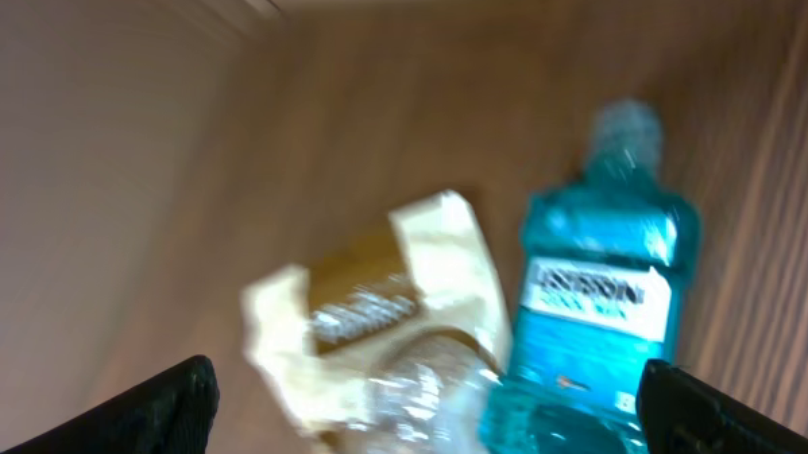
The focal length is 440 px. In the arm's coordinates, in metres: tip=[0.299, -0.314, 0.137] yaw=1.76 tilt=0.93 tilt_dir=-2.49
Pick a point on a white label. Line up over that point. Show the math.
White label: pixel (613, 298)
Going straight down, the gripper lands at: (583, 384)
Offset right in the image ≈ 0.024 m
Offset up in the image ≈ 0.035 m
Image right, in the arm's axes = (cos(yaw), sin(yaw)) = (cos(1.76), sin(1.76)) = (-0.188, 0.982)
Image up, in the arm's axes = (-sin(yaw), cos(yaw)) = (-0.982, -0.188)
Move = offset right × image right + offset up × image up = 0.024 × (-0.188, 0.982) + 0.035 × (-0.982, -0.188) = (-0.039, 0.017) m
New position = tip + move = (0.299, -0.314) + (-0.039, 0.017) = (0.260, -0.297) m
Distance to move = √((-0.039)² + 0.017²) = 0.043 m
Already lined up (within 0.02 m)? 0.043 ≥ 0.02, so no
